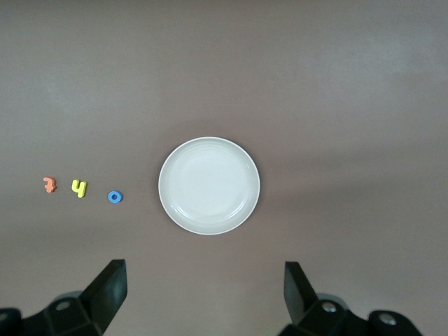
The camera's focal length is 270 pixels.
find the forward offset of the beige plate seen at (209, 185) from the fingertips along the approach axis
It's 38.9 cm.
